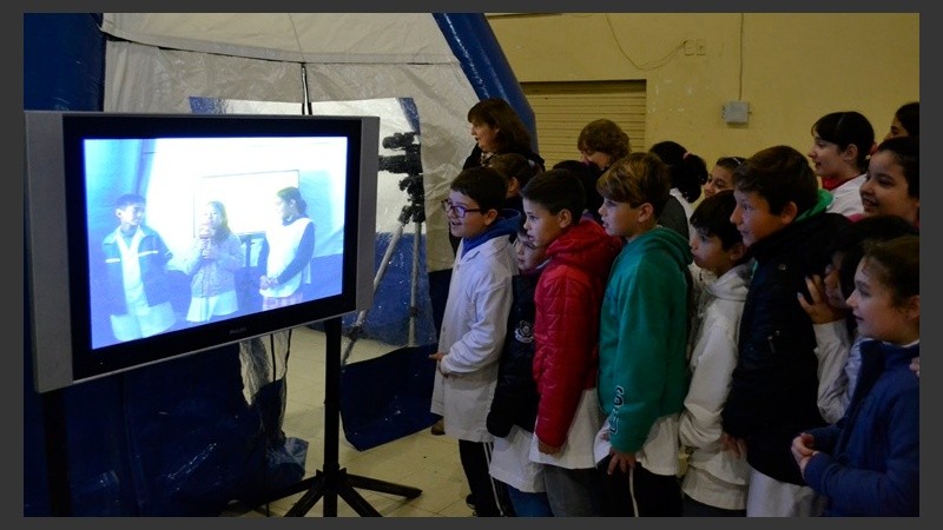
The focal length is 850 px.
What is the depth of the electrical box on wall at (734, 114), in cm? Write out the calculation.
Edge pixels: (722, 112), (750, 112)
True size ≈ 21.6 cm
Size in pixels = 750 - 722 = 28 px
Depth = focal length × true size / size in pixels = 850 × 21.6 / 28 = 655.7 cm
